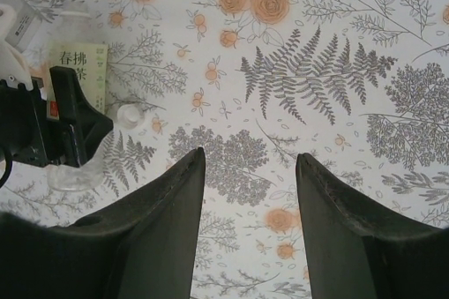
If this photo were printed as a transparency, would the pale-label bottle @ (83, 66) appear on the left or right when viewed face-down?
right

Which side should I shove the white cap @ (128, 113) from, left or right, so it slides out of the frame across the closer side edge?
right

